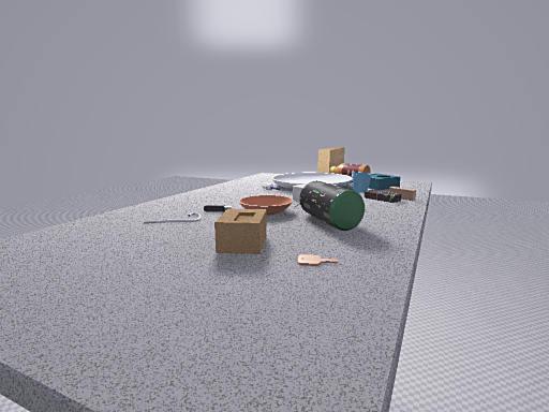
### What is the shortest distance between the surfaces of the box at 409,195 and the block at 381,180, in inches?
3

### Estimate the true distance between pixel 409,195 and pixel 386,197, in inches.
2

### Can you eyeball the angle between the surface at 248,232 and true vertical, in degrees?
0

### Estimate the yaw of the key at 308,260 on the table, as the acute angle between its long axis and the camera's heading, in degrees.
82

